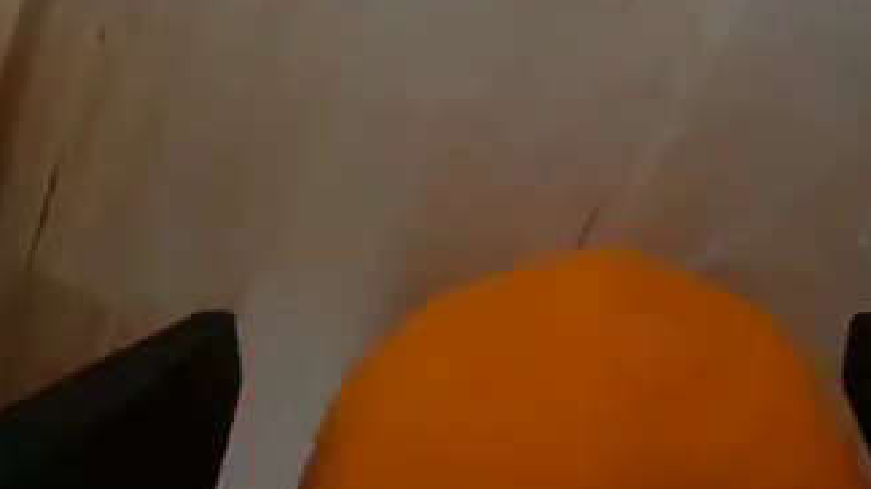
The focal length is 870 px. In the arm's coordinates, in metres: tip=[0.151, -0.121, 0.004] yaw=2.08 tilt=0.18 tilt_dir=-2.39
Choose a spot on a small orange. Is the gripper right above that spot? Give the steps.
Small orange: at (606, 452)
Going straight down, the gripper lands at: (557, 356)
Error right in the image ~ 0.004 m
Error up in the image ~ -0.002 m
Image right, in the arm's axes = (cos(yaw), sin(yaw)) = (cos(2.08), sin(2.08)) = (-0.487, 0.873)
Image up, in the arm's axes = (-sin(yaw), cos(yaw)) = (-0.873, -0.487)
Move = error right * image right + error up * image up = 0.004 * (-0.487, 0.873) + (-0.002) * (-0.873, -0.487) = (0.000, 0.004) m
Target = tip + move = (0.151, -0.121) + (0.000, 0.004) = (0.151, -0.117) m
Distance to move = sqrt(0.000**2 + 0.004**2) = 0.004 m
Lined up (within 0.02 m)? 0.004 < 0.02, so yes
